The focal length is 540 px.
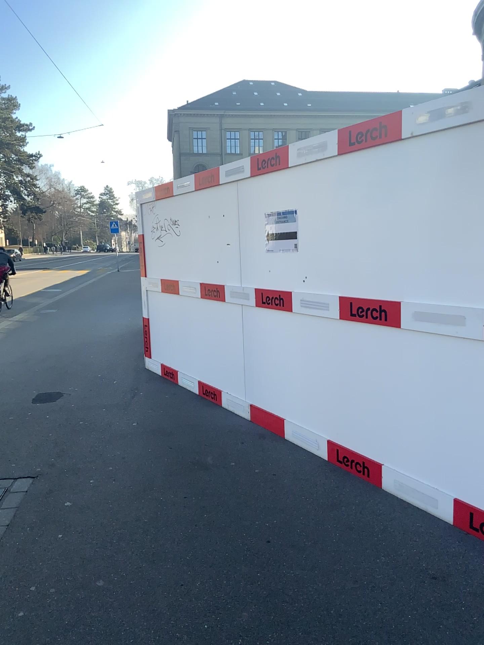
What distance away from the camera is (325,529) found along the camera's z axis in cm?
277

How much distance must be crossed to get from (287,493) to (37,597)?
1435mm

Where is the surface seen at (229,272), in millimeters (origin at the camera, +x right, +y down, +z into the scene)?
(-99, -370, 4570)

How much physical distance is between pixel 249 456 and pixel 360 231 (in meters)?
1.71

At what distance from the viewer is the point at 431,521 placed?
9.12 ft

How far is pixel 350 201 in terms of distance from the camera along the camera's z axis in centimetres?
320

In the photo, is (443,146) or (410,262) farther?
(410,262)

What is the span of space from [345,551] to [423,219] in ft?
5.58

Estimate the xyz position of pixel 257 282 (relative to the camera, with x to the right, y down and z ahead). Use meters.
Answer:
(0.13, -0.26, 4.21)

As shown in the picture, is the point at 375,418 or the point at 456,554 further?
the point at 375,418

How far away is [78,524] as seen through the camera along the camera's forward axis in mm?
2939

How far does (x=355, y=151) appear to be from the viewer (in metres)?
3.11

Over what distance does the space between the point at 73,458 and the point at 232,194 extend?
238 centimetres

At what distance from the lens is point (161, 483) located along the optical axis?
3375 mm

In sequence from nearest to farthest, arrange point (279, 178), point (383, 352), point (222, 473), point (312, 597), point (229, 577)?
point (312, 597)
point (229, 577)
point (383, 352)
point (222, 473)
point (279, 178)

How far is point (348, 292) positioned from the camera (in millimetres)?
3295

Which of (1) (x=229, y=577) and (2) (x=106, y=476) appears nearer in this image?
(1) (x=229, y=577)

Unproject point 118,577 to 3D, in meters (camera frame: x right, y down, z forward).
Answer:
(-0.56, 1.19, 2.44)

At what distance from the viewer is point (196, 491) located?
326cm

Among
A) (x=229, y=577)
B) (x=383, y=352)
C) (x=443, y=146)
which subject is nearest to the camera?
(x=229, y=577)

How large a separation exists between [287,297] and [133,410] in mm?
1945

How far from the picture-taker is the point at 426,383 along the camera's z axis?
285cm

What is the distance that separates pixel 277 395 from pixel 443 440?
155 centimetres
